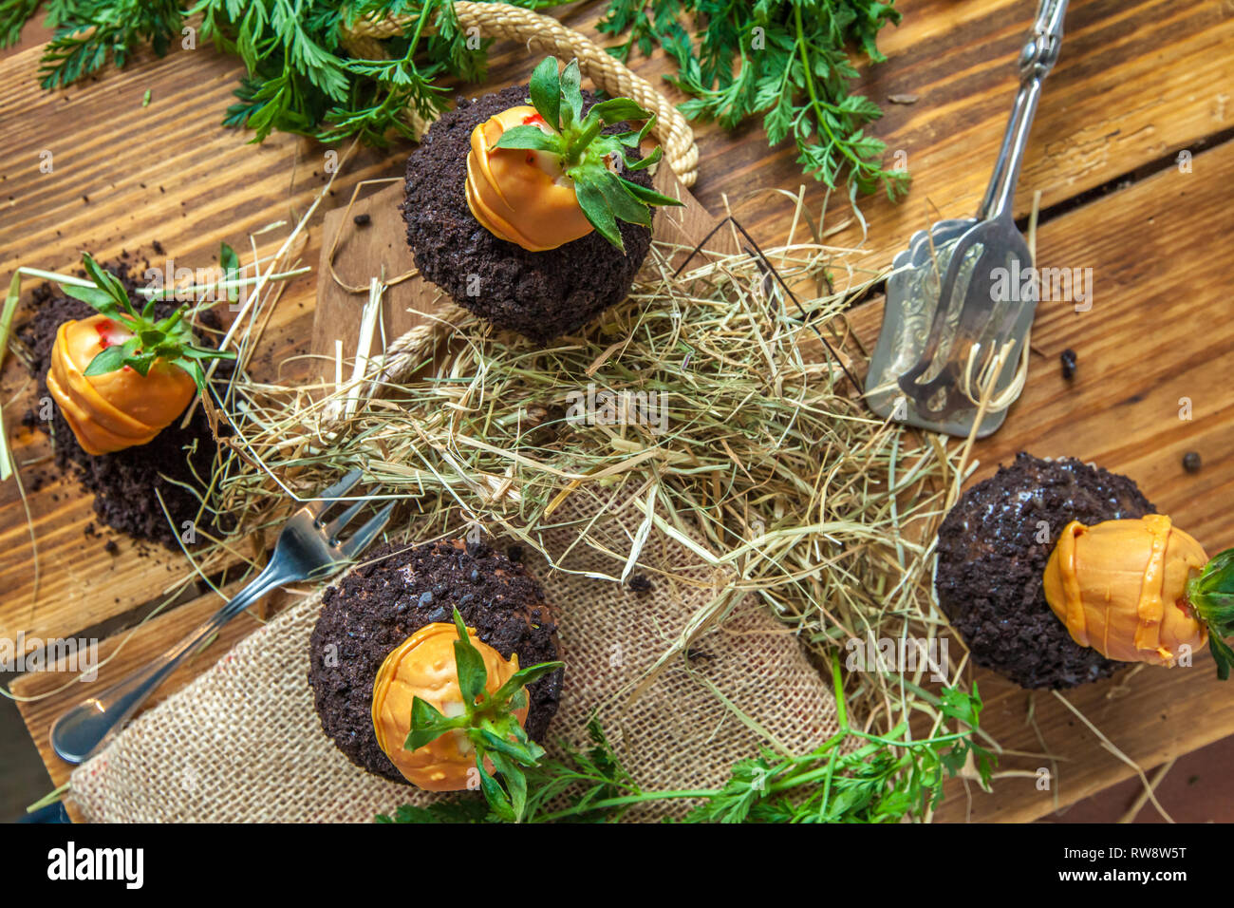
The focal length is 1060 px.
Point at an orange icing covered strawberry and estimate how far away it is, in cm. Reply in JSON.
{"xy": [559, 165], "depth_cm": 28.2}
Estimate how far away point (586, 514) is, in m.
0.339
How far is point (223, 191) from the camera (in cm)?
38.0
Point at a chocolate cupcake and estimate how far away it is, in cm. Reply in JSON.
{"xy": [533, 204], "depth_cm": 28.4}
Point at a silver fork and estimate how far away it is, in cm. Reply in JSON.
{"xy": [287, 566], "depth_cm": 35.1}
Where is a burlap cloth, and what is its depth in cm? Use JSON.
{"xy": [601, 650], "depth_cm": 34.4}
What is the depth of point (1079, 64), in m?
0.375
